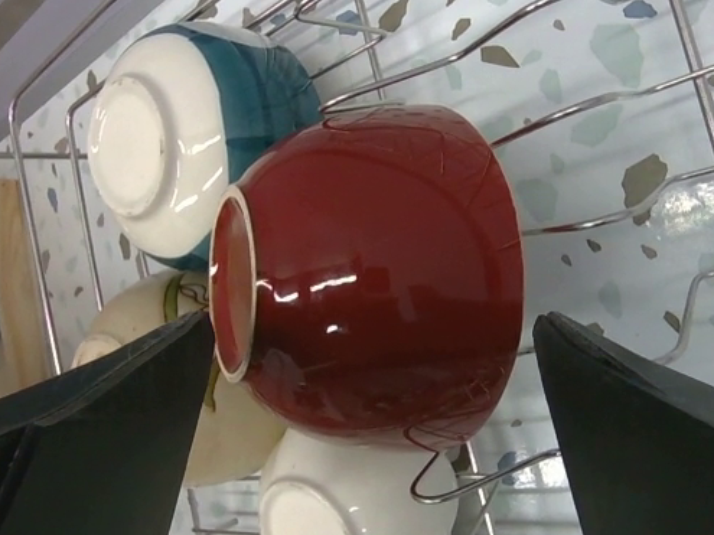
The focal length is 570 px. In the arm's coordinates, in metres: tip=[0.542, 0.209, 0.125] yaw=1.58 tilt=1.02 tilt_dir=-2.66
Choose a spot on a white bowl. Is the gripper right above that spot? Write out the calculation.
White bowl: at (346, 532)
Going straight down, the gripper lands at: (371, 327)
Offset right in the picture ≈ -0.042 m
Offset up in the picture ≈ -0.084 m
Picture right, in the arm's axes = (cos(yaw), sin(yaw)) = (cos(1.58), sin(1.58)) = (-0.009, 1.000)
Picture up, in the arm's axes = (-sin(yaw), cos(yaw)) = (-1.000, -0.009)
Move = offset right × picture right + offset up × picture up = -0.042 × (-0.009, 1.000) + (-0.084) × (-1.000, -0.009) = (0.084, -0.041) m
New position = tip + move = (0.542, 0.209) + (0.084, -0.041) = (0.626, 0.168) m
Distance to move = √(0.084² + (-0.041)²) = 0.093 m
Lined up (within 0.02 m)? 0.093 ≥ 0.02, so no
